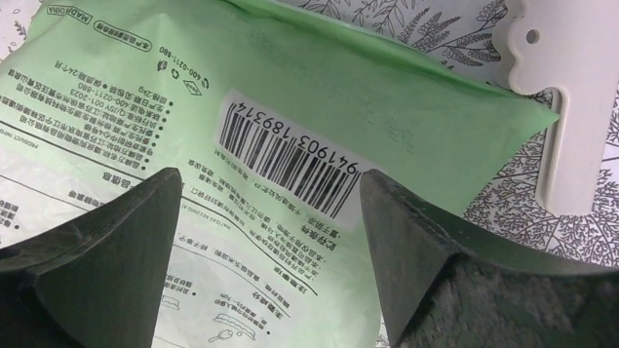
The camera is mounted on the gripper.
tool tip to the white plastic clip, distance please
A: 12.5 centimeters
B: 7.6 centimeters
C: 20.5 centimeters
A
